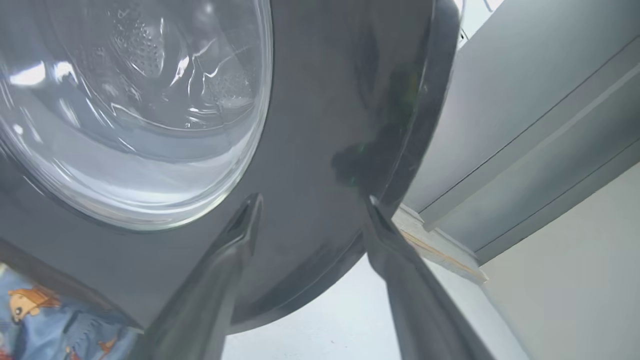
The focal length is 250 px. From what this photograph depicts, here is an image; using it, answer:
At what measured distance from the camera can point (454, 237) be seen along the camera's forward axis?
84.80 inches

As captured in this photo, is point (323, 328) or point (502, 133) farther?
point (502, 133)

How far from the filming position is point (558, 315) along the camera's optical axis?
1.78m

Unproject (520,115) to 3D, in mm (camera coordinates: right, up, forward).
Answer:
(1332, 377, 1572)

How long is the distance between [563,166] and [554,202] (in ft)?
1.45

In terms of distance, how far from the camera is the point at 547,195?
204.2 centimetres

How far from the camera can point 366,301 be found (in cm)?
101.9

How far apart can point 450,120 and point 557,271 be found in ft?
5.44

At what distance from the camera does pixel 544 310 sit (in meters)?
1.85

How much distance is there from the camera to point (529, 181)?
6.148ft

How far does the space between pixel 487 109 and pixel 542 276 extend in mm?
1575

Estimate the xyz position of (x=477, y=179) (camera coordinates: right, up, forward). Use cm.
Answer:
(116.0, -5.1, 177.2)

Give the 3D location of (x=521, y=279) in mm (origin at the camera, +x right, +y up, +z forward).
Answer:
(1750, -923, 2044)

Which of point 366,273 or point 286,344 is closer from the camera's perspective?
point 286,344

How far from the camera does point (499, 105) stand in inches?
58.98

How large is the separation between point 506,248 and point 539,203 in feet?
1.63

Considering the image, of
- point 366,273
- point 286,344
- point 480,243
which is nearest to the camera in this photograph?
point 286,344

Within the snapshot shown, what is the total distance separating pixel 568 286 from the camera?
181.8cm

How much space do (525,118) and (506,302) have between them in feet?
5.15

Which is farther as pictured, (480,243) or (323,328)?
(480,243)

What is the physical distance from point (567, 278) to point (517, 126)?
133.7 cm

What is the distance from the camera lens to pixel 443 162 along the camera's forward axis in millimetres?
1707

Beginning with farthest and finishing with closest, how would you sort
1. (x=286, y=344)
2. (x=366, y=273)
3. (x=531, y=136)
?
1. (x=531, y=136)
2. (x=366, y=273)
3. (x=286, y=344)
